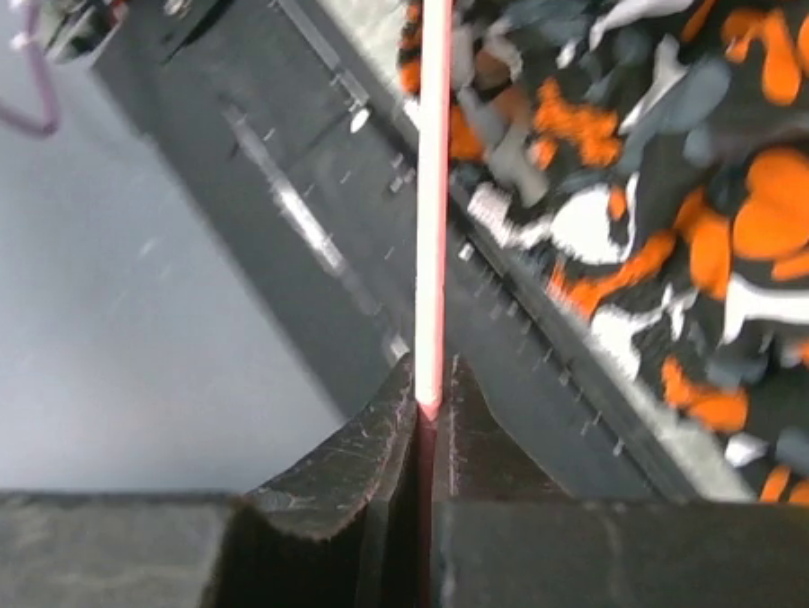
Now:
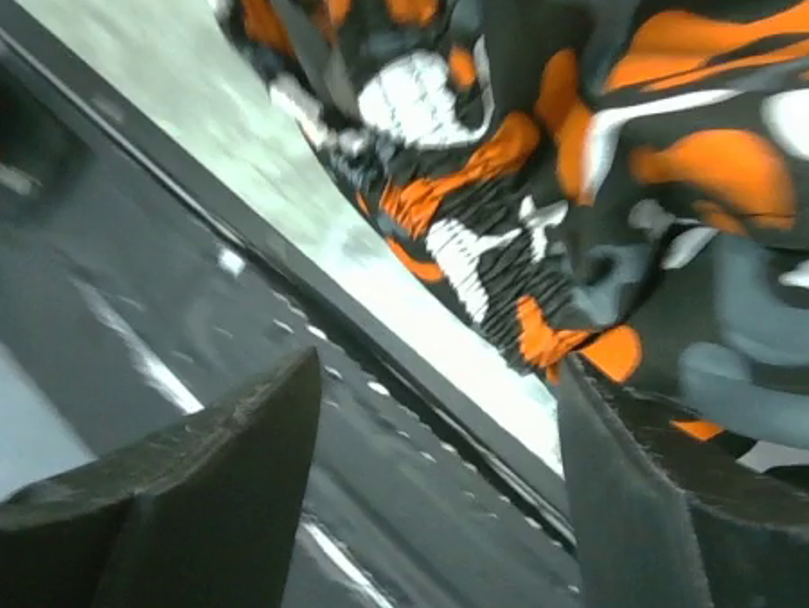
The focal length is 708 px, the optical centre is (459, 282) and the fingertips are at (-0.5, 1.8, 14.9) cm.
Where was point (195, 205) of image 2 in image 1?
[330, 65]
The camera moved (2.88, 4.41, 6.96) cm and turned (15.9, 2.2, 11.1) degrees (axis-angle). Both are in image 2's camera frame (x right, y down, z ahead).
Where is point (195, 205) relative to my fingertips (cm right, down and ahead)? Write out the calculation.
Match in image 1: (330, 65)
Lens distortion: small
With the camera's turn undone = (330, 65) rotated by (-15.9, -2.2, -11.1) degrees = (288, 296)
Disparity in x = 288 − 195 = 93 px
Pixels from centre = 288 − 459 = -171 px
Depth = (focal length × move right − pixels from centre × move ahead) ÷ disparity = (708 × 2.88 − (-171) × 6.96) ÷ 93 = (2039.04 − (-1190.16)) ÷ 93 = 3229.2 ÷ 93 = 34.7 cm
Right of the camera = (x − centre x) × depth ÷ focal length = (195 − 459) × 34.7 ÷ 708 = -12.9 cm
Down from the camera = (y − centre y) × depth ÷ focal length = (205 − 282) × 34.7 ÷ 708 = -3.8 cm
From the fingertips = (right, down, depth) − fingertips = (-12.9, -3.8, 34.7) − (-0.5, 1.8, 14.9) = (-12.4, -5.6, 19.8) cm
Between the fingers? no
